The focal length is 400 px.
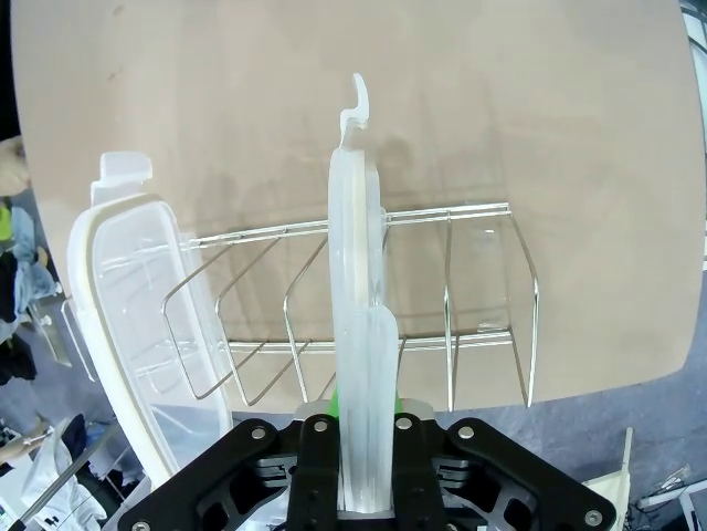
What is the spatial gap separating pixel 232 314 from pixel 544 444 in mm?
1385

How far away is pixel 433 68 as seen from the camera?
0.706 ft

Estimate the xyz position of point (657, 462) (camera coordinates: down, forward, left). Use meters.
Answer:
(0.821, 1.177, -1.281)

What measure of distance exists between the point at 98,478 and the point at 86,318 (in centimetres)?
243.0

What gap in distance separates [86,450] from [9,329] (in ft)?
3.472

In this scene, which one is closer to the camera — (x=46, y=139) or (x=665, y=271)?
(x=665, y=271)

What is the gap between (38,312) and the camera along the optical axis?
1.827 m

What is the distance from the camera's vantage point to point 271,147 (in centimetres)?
25.7

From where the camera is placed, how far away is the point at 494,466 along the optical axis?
0.087 meters

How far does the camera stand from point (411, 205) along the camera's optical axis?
0.249m

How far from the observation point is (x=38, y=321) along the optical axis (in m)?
1.860

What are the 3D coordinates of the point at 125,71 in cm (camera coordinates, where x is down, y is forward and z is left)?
(-15.8, 25.9, 18.4)

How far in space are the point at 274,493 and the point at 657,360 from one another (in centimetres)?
29.6

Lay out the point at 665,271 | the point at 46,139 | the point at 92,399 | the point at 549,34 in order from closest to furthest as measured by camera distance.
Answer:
the point at 549,34 → the point at 665,271 → the point at 46,139 → the point at 92,399

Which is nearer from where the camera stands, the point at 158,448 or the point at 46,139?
the point at 158,448

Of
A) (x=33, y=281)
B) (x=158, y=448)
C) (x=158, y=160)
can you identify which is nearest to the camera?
(x=158, y=448)

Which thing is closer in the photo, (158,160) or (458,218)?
(458,218)

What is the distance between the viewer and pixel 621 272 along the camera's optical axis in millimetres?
229

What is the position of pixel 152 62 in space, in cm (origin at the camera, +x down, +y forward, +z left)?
(-15.7, 25.2, 15.3)

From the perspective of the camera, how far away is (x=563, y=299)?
0.806ft

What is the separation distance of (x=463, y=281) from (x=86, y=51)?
367 mm

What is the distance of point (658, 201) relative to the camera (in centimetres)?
20.6

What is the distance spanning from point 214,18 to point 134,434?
260mm
